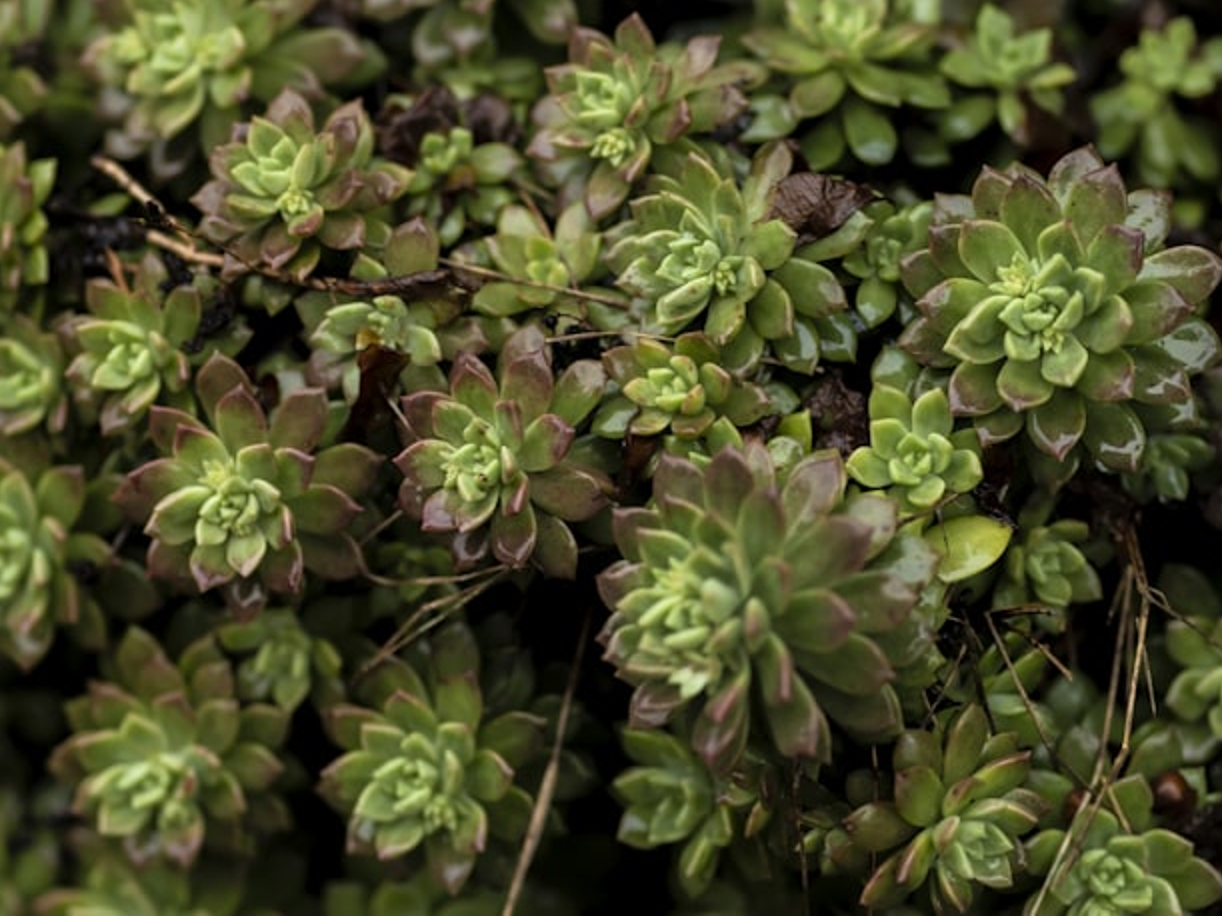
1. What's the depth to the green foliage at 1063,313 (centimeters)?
49.6
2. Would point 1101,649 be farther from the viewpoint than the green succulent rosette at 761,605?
Yes
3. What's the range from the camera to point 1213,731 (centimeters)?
53.6
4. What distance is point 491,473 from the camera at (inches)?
19.8
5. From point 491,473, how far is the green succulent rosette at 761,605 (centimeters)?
6.0
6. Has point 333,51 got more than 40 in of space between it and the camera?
No
